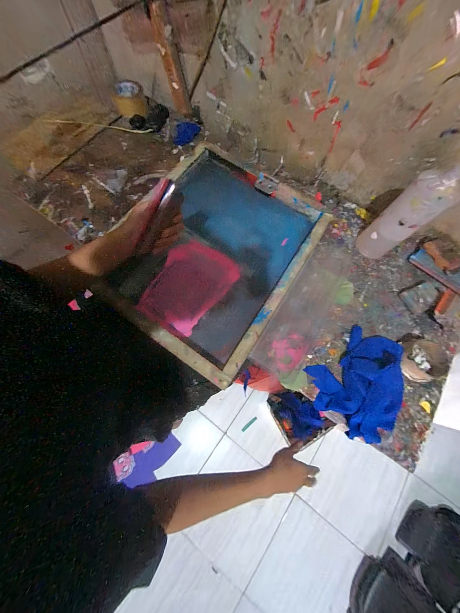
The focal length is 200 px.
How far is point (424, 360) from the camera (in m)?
0.44
